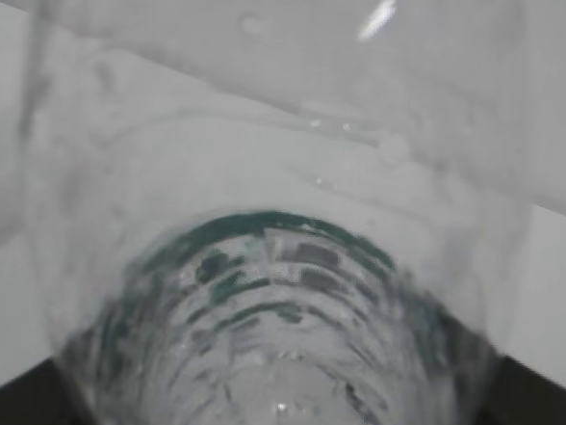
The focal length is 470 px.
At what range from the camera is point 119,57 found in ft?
1.147

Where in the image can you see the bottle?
[275,266]

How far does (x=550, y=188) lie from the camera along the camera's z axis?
1.459 ft

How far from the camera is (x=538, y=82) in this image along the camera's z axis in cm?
39.8

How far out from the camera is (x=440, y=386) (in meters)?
0.079

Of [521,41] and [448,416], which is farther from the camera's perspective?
[521,41]

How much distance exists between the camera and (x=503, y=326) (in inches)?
12.96

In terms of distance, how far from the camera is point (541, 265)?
1.245ft

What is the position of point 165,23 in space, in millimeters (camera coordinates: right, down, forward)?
(-97, -155, 381)

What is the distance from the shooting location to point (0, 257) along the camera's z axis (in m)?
0.318

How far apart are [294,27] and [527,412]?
36.1 cm

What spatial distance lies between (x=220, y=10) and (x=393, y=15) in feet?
0.469

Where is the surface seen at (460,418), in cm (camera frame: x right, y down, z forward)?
(2.6, 3.0, 7.2)

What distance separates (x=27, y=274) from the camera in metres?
0.311

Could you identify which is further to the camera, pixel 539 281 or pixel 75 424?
pixel 539 281

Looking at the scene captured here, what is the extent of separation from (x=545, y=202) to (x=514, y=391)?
17.38 inches

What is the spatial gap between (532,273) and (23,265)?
0.369 m

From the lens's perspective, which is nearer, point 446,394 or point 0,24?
point 446,394
